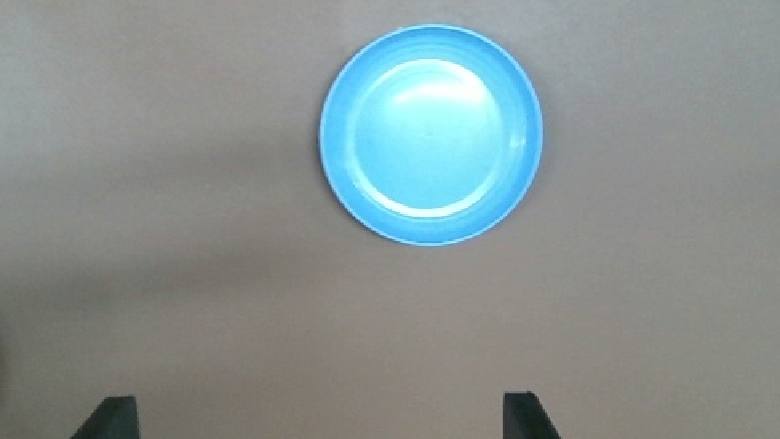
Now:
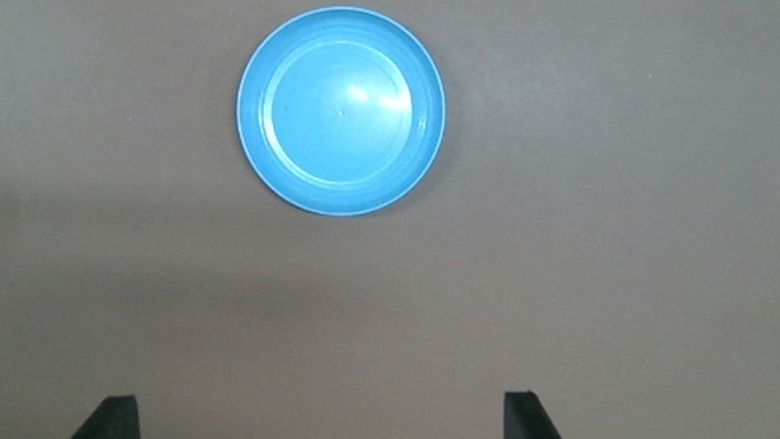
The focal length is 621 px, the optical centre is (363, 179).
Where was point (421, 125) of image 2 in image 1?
[514, 133]
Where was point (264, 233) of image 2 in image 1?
[370, 273]
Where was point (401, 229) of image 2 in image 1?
[511, 241]
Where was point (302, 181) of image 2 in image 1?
[402, 214]
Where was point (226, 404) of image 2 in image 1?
out of view
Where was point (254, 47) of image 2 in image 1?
[324, 83]
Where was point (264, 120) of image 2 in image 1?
[350, 158]
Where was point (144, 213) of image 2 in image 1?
[243, 277]
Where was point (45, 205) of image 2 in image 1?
[138, 288]
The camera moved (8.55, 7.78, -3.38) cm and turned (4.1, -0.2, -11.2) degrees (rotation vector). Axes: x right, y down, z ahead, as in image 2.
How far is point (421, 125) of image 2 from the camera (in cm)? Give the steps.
Same point in image 1: (514, 133)
Lens distortion: small
Corrected for the turn = (514, 133) rotated by (-4.1, 0.2, 11.2) degrees = (518, 208)
Disparity in x = 518 − 421 = 97 px
Pixels from centre = 518 − 363 = 155 px
Depth = (focal length × move right − pixels from centre × move ahead) ÷ disparity = (621 × 8.55 − 155 × (-3.38)) ÷ 97 = (5309.55 − (-523.9)) ÷ 97 = 5833.45 ÷ 97 = 60.1 cm
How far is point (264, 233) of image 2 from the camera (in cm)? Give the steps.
Same point in image 1: (370, 273)
Lens distortion: small
Corrected for the turn = (370, 273) rotated by (-4.1, 0.2, 11.2) degrees = (349, 319)
Disparity in y = 319 − 233 = 86 px
Pixels from centre = 319 − 179 = 140 px
Depth = (focal length × move down − pixels from centre × move ahead) ÷ disparity = (621 × 7.78 − 140 × (-3.38)) ÷ 86 = (4831.38 − (-473.2)) ÷ 86 = 5304.58 ÷ 86 = 61.7 cm
